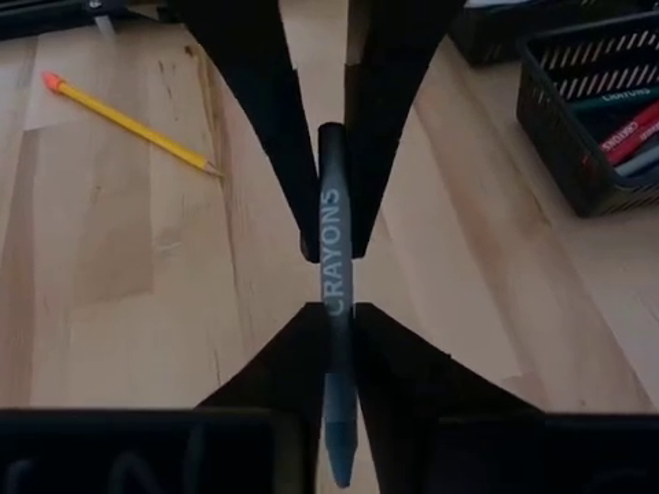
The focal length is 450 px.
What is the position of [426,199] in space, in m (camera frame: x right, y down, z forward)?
(0.058, -0.029, 0.274)

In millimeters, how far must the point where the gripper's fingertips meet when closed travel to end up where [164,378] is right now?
150

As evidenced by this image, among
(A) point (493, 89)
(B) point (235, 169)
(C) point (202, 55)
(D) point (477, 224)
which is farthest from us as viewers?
(C) point (202, 55)

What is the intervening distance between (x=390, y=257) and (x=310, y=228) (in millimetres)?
140

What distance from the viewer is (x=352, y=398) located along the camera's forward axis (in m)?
0.102

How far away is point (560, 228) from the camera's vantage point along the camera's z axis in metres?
0.261

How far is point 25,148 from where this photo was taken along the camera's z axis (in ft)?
0.990

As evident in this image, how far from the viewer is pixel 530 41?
0.262m

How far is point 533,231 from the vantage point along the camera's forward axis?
26.1 cm

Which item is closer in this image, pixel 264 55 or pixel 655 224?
pixel 264 55

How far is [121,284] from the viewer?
0.248 metres

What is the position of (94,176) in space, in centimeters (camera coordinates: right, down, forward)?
(-15.8, -4.7, 28.8)

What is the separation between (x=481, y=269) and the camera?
0.818 ft

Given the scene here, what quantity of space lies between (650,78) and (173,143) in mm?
321

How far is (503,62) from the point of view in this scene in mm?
331

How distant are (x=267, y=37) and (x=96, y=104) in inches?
11.13

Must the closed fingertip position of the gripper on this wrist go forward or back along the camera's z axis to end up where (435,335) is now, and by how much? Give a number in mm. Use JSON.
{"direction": "forward", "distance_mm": 121}

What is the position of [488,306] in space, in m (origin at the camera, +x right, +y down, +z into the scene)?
(0.083, 0.032, 0.239)

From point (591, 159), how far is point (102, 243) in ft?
0.905

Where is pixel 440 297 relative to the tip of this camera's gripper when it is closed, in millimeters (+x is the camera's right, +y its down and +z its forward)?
(55, 7, 132)

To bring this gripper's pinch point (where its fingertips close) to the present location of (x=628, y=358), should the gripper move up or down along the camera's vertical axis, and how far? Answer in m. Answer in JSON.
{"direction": "down", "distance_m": 0.035}

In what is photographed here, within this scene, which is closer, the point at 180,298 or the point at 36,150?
the point at 180,298

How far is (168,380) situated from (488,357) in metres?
0.161

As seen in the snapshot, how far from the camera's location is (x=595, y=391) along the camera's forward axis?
216 mm

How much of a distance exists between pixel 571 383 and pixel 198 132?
0.269 m

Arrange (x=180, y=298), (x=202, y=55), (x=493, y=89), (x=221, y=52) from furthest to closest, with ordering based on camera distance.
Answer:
(x=202, y=55), (x=493, y=89), (x=180, y=298), (x=221, y=52)

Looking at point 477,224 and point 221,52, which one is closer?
point 221,52
